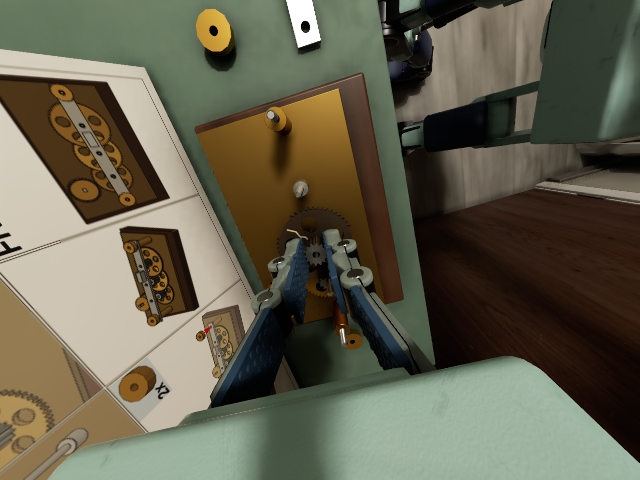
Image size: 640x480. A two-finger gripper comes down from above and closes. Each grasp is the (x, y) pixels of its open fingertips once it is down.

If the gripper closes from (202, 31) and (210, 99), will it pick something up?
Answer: No

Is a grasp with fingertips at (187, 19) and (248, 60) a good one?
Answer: Yes

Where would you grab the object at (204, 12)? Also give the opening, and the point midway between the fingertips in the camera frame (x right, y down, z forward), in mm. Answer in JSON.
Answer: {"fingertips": [[200, 61], [239, 13]], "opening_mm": 48, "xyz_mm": [-83, -167, 188]}

